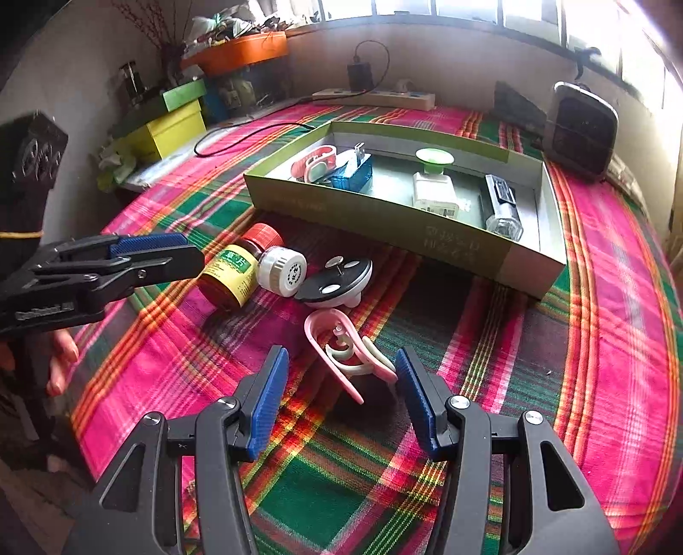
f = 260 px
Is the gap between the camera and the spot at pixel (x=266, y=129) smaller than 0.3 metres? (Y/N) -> N.
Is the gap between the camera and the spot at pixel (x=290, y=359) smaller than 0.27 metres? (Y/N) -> Y.
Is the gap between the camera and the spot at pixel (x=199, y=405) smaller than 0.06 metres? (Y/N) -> N.
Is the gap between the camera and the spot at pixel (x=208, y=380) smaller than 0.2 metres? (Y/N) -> Y.
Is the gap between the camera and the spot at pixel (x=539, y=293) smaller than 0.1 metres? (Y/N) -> N.
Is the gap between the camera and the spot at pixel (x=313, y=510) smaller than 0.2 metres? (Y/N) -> Y.
